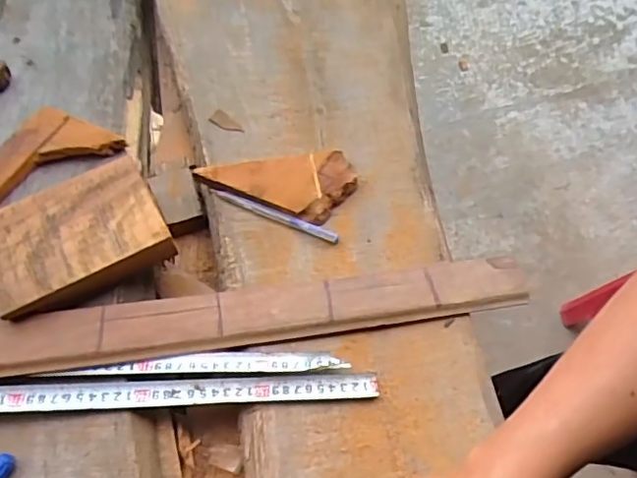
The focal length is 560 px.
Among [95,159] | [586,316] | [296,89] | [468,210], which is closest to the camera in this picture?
[95,159]

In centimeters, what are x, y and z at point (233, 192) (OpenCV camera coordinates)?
(-8.4, -4.6, 55.6)

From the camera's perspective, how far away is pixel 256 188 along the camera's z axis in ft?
1.823

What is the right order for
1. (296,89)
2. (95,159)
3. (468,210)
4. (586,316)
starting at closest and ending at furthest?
(95,159), (296,89), (586,316), (468,210)

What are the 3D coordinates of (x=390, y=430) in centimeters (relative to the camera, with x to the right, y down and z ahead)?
(6.1, 16.1, 47.1)

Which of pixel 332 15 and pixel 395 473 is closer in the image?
pixel 395 473

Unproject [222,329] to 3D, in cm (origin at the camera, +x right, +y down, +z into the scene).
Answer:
(-8.4, 7.9, 49.0)

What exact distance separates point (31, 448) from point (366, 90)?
1.595ft

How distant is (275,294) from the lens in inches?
20.02

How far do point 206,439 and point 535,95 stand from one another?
1305mm

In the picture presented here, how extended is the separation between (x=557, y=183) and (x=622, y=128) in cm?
25.9

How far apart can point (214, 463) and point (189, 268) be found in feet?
0.630

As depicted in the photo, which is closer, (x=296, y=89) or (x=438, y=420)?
(x=438, y=420)

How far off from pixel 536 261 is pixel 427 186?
2.620 ft

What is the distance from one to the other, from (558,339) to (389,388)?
891 millimetres

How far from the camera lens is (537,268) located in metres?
1.271

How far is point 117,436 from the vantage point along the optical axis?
450 millimetres

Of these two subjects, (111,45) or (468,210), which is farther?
(468,210)

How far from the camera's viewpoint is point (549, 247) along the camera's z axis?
130.1 cm

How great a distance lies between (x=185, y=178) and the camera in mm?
593

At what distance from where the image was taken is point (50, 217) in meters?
0.501

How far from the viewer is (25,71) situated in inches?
24.95

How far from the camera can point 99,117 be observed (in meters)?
0.605
